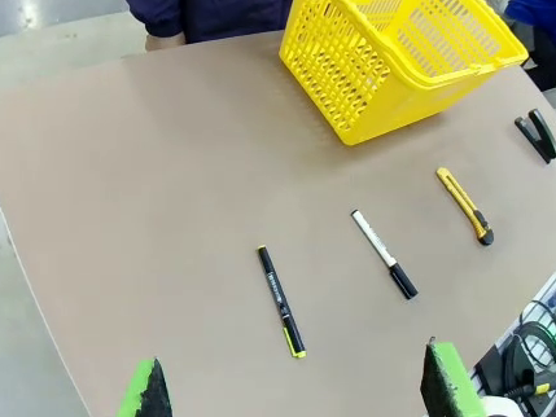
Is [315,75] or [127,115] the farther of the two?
[315,75]

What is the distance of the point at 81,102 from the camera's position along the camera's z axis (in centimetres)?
54.1

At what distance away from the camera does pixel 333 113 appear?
0.645 metres

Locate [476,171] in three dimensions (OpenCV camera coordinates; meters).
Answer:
(0.347, -0.065, 0.773)

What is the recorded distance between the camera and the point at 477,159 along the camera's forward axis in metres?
0.790

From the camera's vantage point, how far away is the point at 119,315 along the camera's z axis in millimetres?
444

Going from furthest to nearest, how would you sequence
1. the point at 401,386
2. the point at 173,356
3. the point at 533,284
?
the point at 533,284 → the point at 401,386 → the point at 173,356

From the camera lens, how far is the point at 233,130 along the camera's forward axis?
609 mm

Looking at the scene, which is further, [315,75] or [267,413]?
[315,75]

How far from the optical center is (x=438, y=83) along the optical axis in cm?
51.2

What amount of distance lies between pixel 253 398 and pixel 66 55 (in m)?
1.654

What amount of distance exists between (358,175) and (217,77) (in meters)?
0.243

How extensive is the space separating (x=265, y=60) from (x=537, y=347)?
771 millimetres

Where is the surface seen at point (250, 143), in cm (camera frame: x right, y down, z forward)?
(-3.5, -8.6, 60.9)

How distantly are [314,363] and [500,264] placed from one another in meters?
0.378

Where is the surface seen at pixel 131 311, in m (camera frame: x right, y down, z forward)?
(-0.147, 0.104, 0.451)

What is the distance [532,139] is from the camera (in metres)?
0.898

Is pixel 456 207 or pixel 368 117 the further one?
pixel 456 207

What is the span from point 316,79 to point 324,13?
0.102 meters

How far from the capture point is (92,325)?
1.406ft

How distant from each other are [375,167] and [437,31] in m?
0.314

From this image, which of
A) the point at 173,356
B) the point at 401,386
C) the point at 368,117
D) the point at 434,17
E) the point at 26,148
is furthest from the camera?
the point at 434,17

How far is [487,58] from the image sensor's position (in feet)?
2.359
